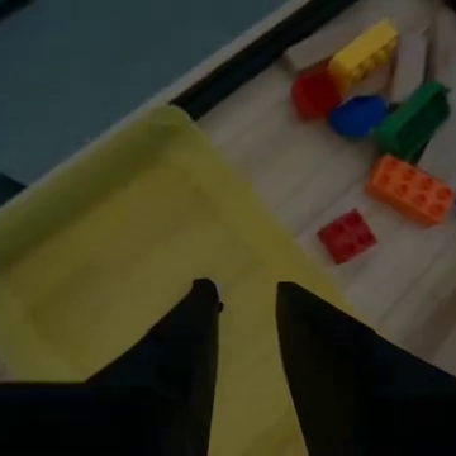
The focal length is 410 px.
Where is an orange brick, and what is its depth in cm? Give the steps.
Location: (402, 185)
Edges: (372, 170), (447, 212)
Size in pixels = sqrt((447 - 372)^2 + (212 - 170)^2) = 86 px
Physical size ≈ 6.8 cm
Depth = focal length * physical size / size in pixels = 410 * 6.8 / 86 = 32.4 cm
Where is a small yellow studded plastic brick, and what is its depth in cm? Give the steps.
Location: (367, 52)
Edges: (355, 40), (375, 68)
Size in pixels = sqrt((375 - 355)^2 + (68 - 40)^2) = 34 px
Physical size ≈ 2.9 cm
Depth = focal length * physical size / size in pixels = 410 * 2.9 / 34 = 35.0 cm
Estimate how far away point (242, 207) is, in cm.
31.4
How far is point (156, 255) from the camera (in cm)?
32.6
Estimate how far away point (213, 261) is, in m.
0.327
